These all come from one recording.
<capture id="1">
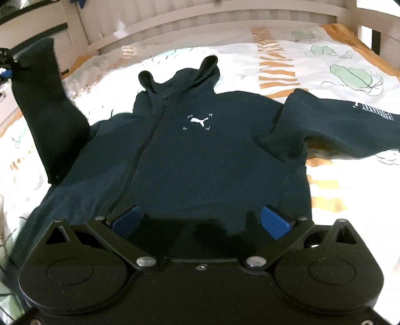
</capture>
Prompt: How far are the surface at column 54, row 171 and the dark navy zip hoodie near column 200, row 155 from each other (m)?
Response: 0.286m

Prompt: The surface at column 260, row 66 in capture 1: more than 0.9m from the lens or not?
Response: no

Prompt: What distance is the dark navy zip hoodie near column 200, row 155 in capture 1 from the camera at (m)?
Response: 0.240m

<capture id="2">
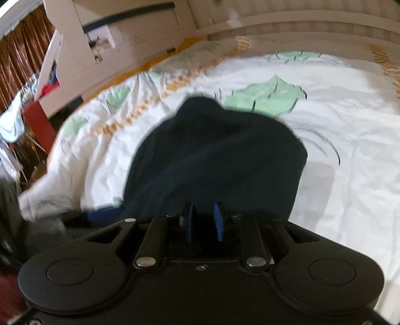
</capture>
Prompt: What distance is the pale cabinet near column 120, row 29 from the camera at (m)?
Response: 0.824m

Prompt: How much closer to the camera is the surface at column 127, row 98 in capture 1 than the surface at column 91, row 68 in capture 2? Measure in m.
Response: 0.273m

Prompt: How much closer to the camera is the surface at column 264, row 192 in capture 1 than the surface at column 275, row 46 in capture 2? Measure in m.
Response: 0.613m

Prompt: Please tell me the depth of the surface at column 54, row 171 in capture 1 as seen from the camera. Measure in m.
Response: 0.278m

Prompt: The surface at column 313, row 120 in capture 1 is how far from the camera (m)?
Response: 0.178m

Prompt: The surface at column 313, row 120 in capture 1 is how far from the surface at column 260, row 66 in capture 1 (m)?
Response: 0.321m

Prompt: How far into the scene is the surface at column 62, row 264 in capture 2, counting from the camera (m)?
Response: 0.044m

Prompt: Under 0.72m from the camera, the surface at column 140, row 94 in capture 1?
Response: yes

